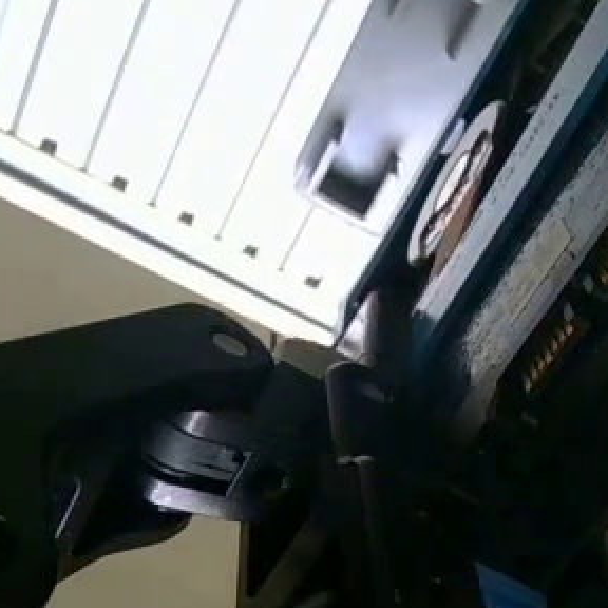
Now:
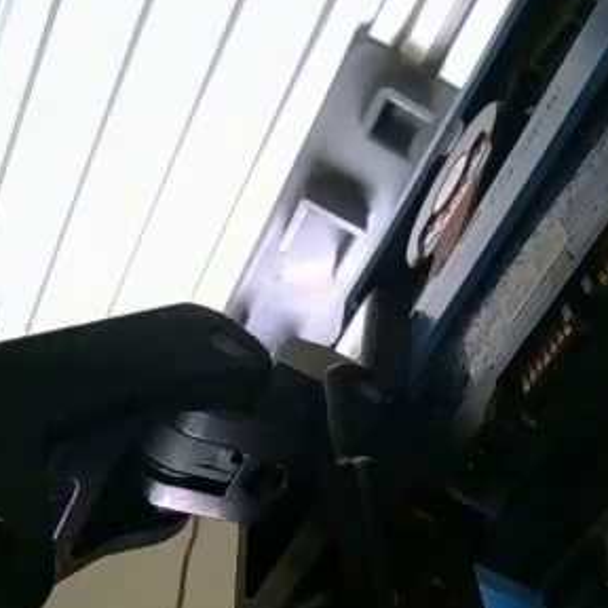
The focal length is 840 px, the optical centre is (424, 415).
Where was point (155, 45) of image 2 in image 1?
out of view
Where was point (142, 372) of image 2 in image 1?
on the gripper
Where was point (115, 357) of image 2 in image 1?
on the gripper
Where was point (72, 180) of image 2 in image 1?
out of view
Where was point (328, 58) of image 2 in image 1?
out of view
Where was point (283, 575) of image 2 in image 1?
on the gripper
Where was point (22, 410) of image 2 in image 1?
on the gripper
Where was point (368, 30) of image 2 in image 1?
out of view
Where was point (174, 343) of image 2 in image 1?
on the gripper
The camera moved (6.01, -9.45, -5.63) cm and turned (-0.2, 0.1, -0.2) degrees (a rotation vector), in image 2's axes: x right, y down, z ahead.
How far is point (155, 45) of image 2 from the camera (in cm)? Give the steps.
Match in image 1: out of view, so can't triangulate
Depth by eye ≈ 42.7 cm
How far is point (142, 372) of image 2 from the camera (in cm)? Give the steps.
Match in image 1: it moves with the camera, so can't triangulate
Depth by eye ≈ 9.7 cm
